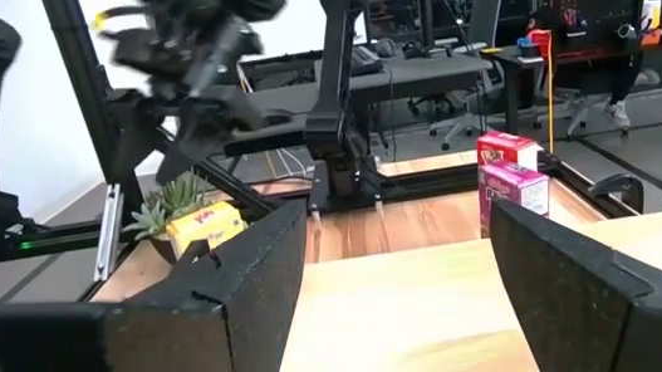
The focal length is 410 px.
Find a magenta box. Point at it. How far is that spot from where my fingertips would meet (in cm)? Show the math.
Where the fingertips would meet: pixel (402, 216), depth ≈ 10.9 cm
Magenta box: pixel (511, 182), depth ≈ 45.0 cm
Ahead = object depth - fingertip depth = 45.0 - 10.9 = 34.1 cm
Right of the fingertips ≈ 15.4 cm
Down from the fingertips ≈ 2.2 cm
Total distance = √(ahead² + right² + down²) = √(34.1² + 15.4² + 2.2²) = 37.5 cm
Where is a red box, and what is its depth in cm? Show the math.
Position in the image: (500, 146)
Edge pixels: (478, 147), (537, 153)
Size in the image = √((537 - 478)² + (153 - 147)²) = 59 px
Real size ≈ 8.0 cm
Distance = focal length · real size / size in the image = 410 · 8.0 / 59 = 55.6 cm
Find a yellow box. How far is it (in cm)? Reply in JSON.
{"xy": [215, 223], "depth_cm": 45.5}
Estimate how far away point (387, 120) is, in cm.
381.8
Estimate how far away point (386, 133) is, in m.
3.694
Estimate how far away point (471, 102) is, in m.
3.458
